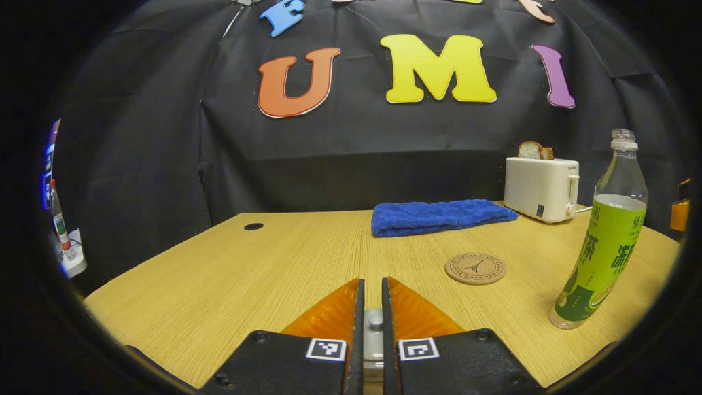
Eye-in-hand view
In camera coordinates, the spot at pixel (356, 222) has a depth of 52 centimetres.
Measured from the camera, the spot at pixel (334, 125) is 59 centimetres away.
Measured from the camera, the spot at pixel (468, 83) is 48 centimetres away.
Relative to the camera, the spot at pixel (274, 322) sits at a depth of 18 centimetres.
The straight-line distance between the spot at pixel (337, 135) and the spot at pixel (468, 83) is 43 centimetres.
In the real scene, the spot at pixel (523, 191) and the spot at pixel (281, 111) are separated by 74 centimetres, point to point.
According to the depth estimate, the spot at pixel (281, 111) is 63 centimetres from the camera.
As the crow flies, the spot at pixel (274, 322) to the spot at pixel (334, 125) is 56 centimetres.
